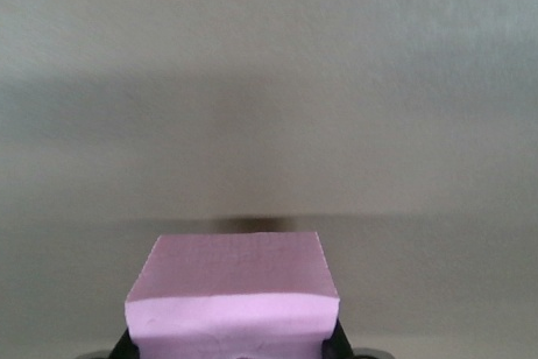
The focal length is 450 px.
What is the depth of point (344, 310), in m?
0.22
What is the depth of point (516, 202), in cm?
20.3
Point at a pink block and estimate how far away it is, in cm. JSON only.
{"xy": [232, 314], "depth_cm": 13.3}
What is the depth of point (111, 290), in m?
0.22
